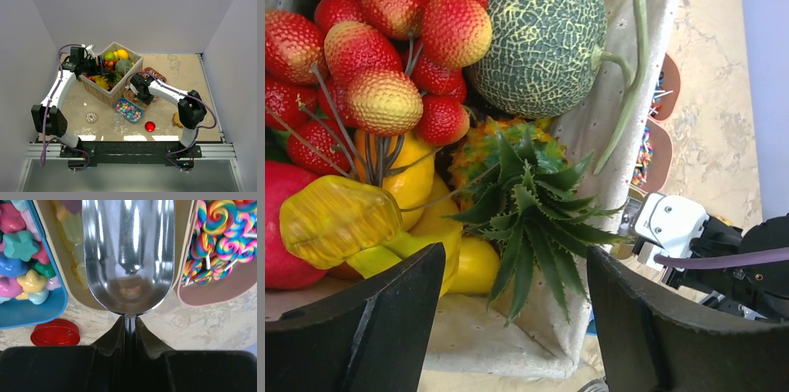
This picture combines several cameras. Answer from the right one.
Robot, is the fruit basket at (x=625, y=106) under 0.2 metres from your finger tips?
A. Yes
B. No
A
